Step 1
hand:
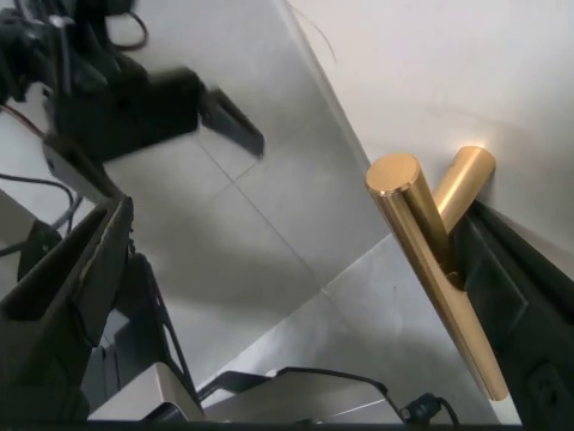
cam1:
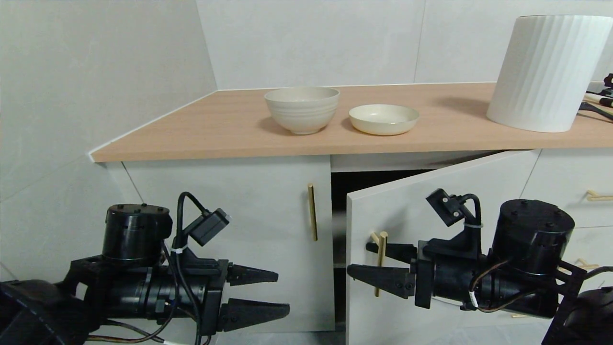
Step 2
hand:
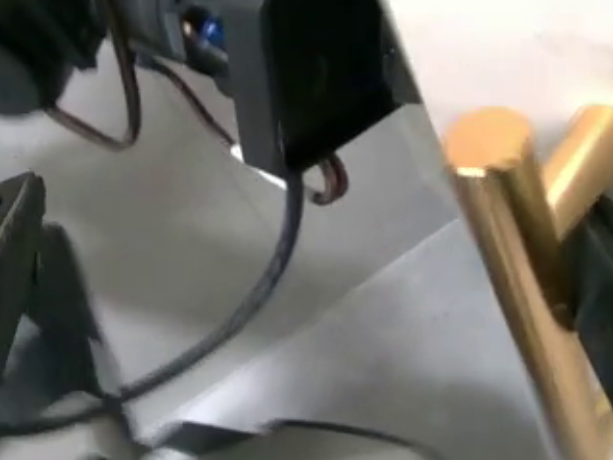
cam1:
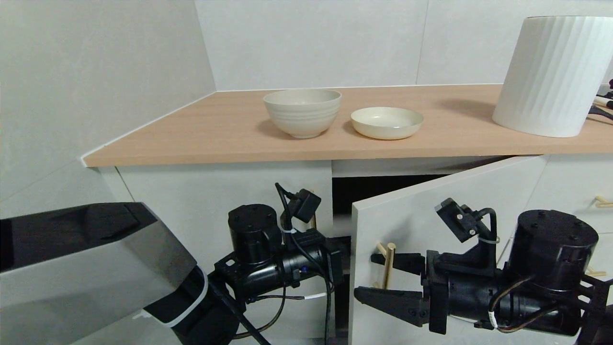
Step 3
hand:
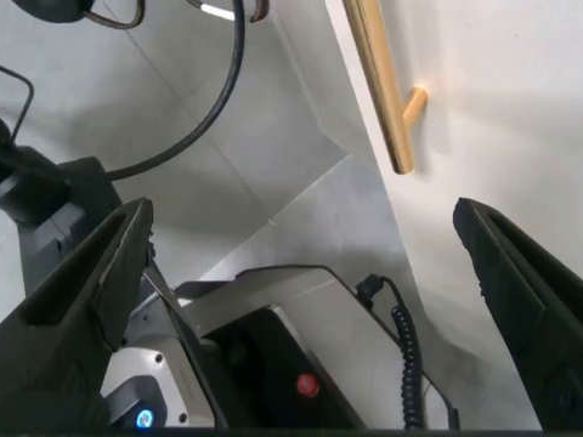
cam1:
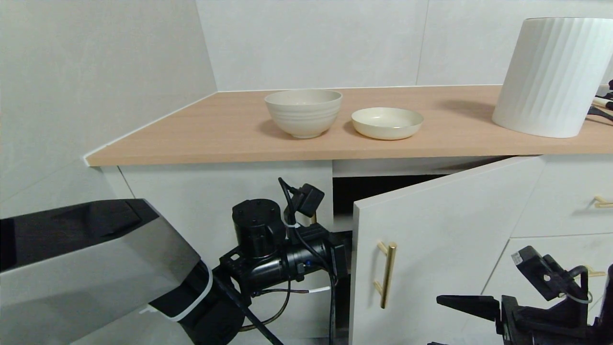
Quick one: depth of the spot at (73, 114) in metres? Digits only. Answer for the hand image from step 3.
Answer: 0.586
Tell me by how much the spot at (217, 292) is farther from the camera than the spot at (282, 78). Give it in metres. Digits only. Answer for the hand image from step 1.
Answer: 0.201
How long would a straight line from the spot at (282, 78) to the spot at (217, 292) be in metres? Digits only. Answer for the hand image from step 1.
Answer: 0.421
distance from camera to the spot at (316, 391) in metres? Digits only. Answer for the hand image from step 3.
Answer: 0.509
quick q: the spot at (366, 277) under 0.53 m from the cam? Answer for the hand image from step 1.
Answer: no
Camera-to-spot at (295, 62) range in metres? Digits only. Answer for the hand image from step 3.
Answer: 0.657
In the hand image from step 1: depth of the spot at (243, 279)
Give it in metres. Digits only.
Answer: 0.759
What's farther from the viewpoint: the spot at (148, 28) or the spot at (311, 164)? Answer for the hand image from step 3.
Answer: spot at (311, 164)
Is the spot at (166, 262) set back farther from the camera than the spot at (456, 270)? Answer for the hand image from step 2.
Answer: no
